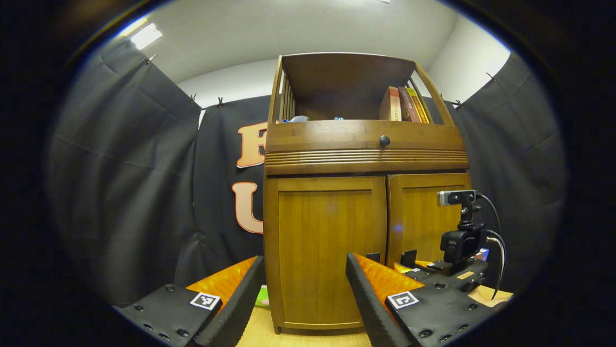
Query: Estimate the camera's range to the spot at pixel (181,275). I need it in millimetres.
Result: 578 millimetres
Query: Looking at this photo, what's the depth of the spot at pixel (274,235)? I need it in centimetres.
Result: 35.9 centimetres
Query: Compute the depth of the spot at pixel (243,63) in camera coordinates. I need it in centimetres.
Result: 198.4 centimetres
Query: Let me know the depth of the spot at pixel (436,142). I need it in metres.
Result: 0.371 metres
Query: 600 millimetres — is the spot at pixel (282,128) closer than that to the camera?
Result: Yep
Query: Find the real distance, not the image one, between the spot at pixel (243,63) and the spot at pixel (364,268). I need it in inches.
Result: 114.3 inches
